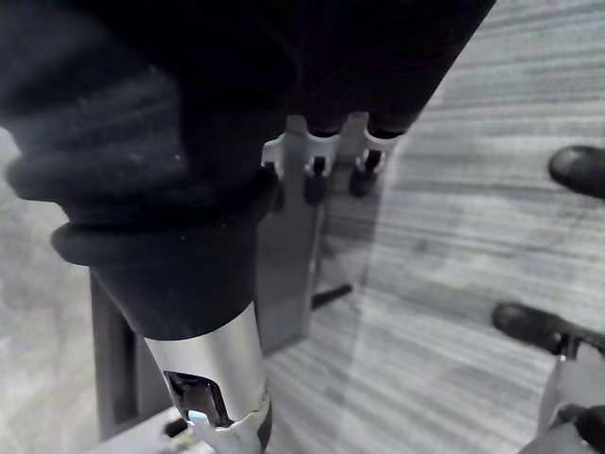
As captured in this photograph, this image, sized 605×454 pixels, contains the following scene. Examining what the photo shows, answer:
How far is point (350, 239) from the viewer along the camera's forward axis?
793 mm

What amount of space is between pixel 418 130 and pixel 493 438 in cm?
67.9

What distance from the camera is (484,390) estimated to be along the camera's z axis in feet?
1.961

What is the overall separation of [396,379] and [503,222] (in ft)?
1.476

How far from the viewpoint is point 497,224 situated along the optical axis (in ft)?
1.845

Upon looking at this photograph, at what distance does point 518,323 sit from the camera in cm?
53.9

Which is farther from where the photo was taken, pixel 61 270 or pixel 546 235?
pixel 546 235

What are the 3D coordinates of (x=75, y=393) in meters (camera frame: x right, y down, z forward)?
(-0.234, 0.166, 0.303)

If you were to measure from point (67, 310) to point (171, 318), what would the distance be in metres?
0.300

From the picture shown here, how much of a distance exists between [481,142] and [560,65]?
161mm

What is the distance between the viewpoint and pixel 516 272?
0.547m

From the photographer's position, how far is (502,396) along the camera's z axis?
577 millimetres

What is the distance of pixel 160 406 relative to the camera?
38.1cm

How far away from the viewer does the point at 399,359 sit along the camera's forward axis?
28.36 inches

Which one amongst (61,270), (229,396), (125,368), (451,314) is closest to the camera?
(229,396)

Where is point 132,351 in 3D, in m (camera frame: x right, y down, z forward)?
(-0.191, 0.134, 0.338)

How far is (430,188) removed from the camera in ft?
2.104

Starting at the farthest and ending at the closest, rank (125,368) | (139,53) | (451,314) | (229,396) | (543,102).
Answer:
(451,314), (543,102), (125,368), (229,396), (139,53)

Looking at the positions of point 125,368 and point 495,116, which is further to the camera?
point 495,116

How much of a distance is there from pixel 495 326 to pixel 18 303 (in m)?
0.736

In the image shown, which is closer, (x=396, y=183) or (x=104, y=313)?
(x=104, y=313)

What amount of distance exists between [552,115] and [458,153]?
15.5 cm

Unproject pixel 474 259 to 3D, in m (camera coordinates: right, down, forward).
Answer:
(0.370, 0.045, 0.594)
